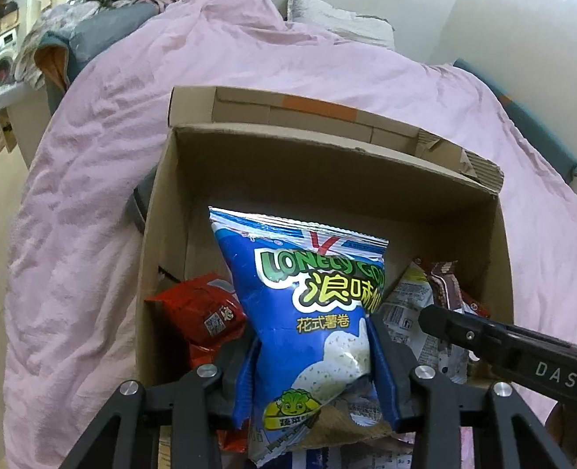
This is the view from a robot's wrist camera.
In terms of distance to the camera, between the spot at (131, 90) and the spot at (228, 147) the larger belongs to the spot at (131, 90).
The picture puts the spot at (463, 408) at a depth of 54 mm.
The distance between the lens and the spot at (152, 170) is 278 mm.
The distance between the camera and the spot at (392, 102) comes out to 586 mm.
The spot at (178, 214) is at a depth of 193 mm.
